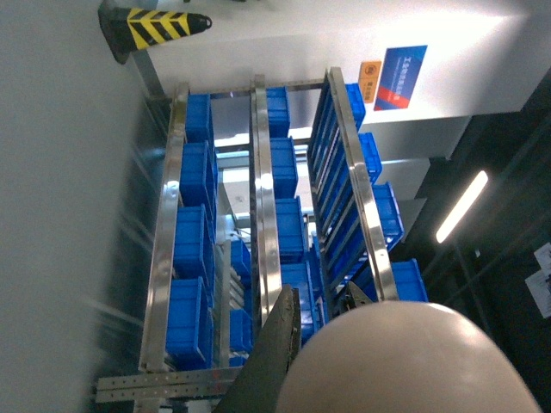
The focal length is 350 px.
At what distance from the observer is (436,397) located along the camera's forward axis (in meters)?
0.06

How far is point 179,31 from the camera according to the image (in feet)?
7.17

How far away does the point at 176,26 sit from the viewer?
2.16 metres

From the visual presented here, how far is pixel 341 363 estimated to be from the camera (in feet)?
0.23

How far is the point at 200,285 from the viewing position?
173.4 cm

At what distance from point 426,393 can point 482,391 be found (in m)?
0.01

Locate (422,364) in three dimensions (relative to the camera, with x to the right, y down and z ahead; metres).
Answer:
(0.027, 0.030, 0.067)

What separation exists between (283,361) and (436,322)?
0.114 feet

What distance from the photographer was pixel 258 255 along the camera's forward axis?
1.74 m

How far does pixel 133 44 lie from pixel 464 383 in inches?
102.39

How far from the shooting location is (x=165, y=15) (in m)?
2.15

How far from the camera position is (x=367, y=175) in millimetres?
1982

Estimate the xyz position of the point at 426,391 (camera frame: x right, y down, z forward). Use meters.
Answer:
(0.027, 0.033, 0.064)

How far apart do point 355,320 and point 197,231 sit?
1.88m

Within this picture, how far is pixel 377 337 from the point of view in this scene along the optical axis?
75mm

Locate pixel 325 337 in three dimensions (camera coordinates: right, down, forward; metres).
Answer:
(0.010, 0.029, 0.080)
